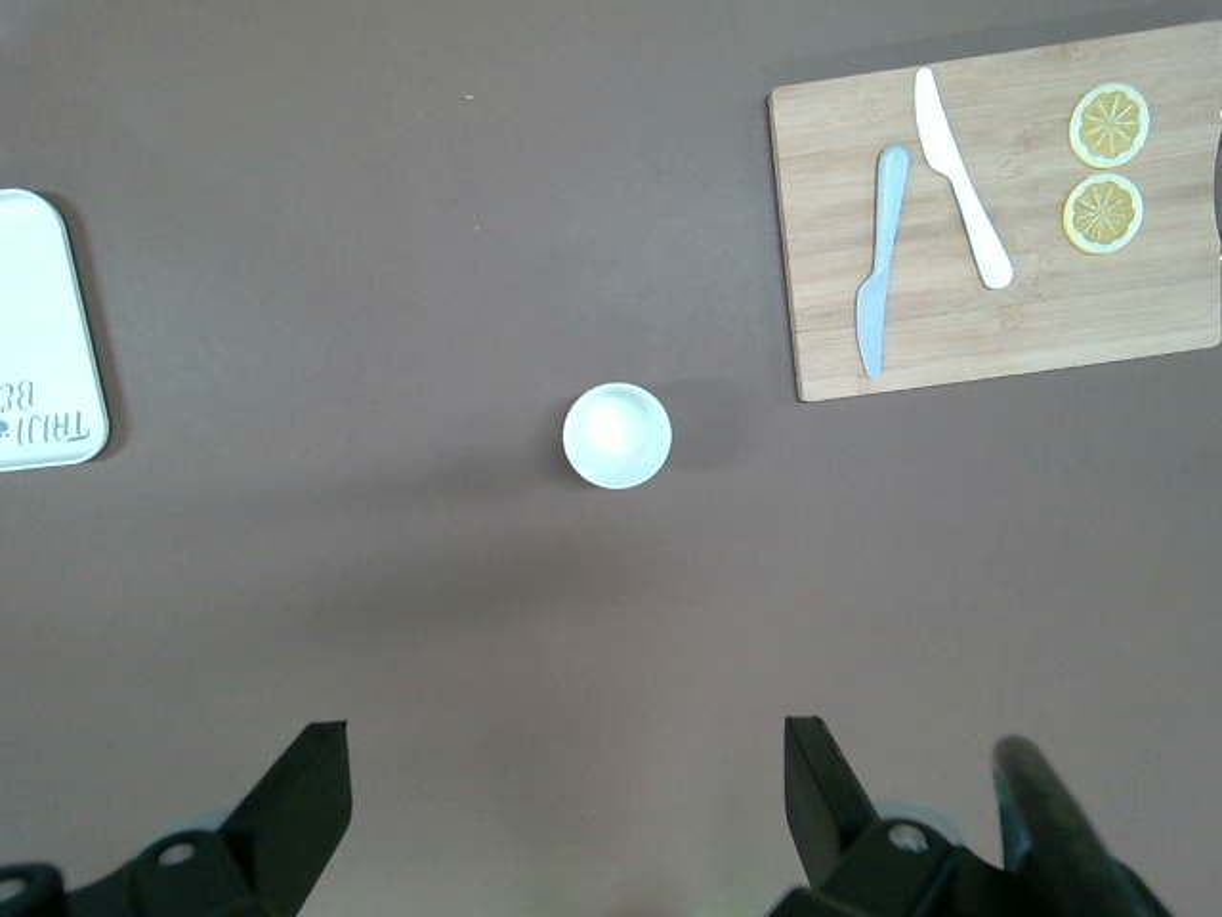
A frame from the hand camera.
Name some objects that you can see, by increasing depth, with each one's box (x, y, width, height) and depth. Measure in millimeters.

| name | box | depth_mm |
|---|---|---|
| wooden cutting board | [771, 23, 451, 378] | 553 |
| lemon slice | [1069, 82, 80, 86] | 553 |
| white plastic knife | [915, 67, 99, 223] | 557 |
| light blue plastic knife | [855, 145, 54, 233] | 558 |
| lemon slice | [1062, 174, 82, 80] | 562 |
| small white bowl | [563, 382, 109, 107] | 584 |
| white tray | [0, 189, 109, 283] | 611 |

